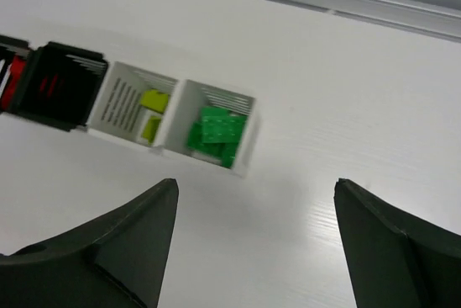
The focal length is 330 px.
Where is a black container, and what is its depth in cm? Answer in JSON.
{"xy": [64, 76], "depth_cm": 39.3}
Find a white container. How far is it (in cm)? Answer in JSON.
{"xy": [117, 119], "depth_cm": 38.1}
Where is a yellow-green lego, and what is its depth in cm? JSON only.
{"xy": [155, 101], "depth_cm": 40.8}
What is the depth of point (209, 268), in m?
0.398
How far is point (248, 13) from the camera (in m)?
0.459
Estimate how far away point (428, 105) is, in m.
0.418
